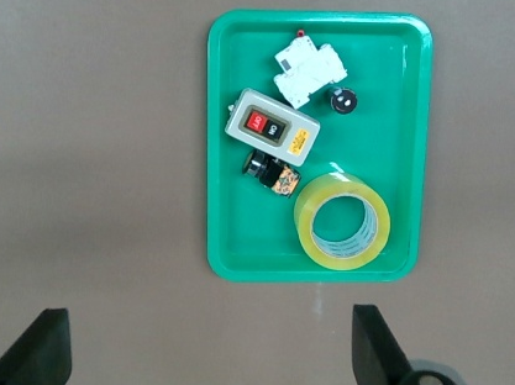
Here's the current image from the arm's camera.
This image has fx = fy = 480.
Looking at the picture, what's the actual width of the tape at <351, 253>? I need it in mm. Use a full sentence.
The breadth of the tape at <351, 253> is about 110 mm.
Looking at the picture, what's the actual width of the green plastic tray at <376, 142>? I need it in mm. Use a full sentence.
The breadth of the green plastic tray at <376, 142> is about 262 mm.
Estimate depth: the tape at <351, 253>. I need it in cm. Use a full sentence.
The camera sees the tape at <351, 253> at a depth of 58.3 cm.
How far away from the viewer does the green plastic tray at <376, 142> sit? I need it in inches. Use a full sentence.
The estimated depth of the green plastic tray at <376, 142> from the camera is 23.7 in.
